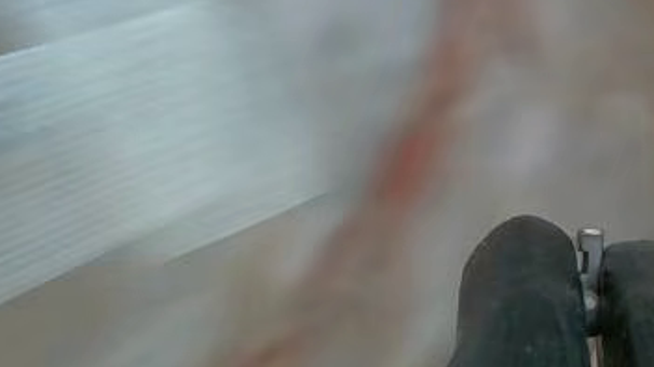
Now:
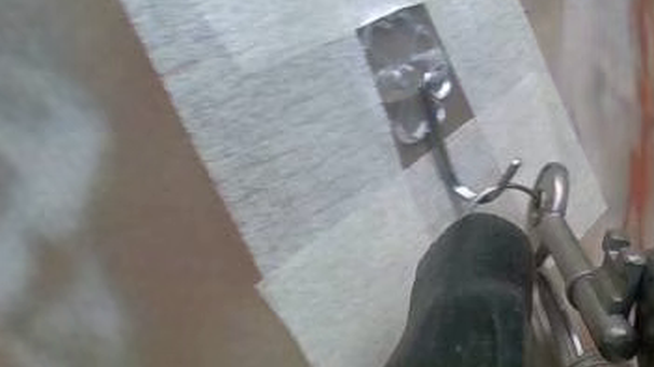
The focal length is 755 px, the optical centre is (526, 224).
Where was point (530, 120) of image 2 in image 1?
[165, 64]
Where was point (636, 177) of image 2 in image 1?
[396, 159]
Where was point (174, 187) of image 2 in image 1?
out of view
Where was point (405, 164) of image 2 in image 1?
out of view
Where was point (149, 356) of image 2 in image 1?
out of view
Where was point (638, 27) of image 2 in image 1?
out of view
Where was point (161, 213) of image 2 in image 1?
out of view
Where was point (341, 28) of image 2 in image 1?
out of view
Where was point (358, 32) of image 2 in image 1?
out of view
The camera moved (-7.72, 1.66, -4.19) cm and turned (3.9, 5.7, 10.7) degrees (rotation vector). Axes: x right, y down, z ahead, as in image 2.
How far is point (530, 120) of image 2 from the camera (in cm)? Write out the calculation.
Match in image 1: (165, 64)
Lens distortion: small
Corrected for the turn = (165, 64) rotated by (-3.9, -5.7, -10.7) degrees = (52, 189)
Parallax in x = 52 - 530 = -478 px
Pixels from centre = 52 - 526 = -474 px
Depth = (focal length * move right - pixels from centre * move ahead) / parallax = (755 * (-7.72) - (-474) * (-4.19)) / (-478) = (-5828.6 - 1986.06) / (-478) = -7814.66 / (-478) = 16.3 cm
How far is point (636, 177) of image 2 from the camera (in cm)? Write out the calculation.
Match in image 1: (396, 159)
Lens distortion: small
Corrected for the turn = (396, 159) rotated by (-3.9, -5.7, -10.7) degrees = (313, 242)
Parallax in x = 313 - 636 = -323 px
Pixels from centre = 313 - 526 = -213 px
Depth = (focal length * move right - pixels from centre * move ahead) / parallax = (755 * (-7.72) - (-213) * (-4.19)) / (-323) = (-5828.6 - 892.47) / (-323) = -6721.07 / (-323) = 20.8 cm
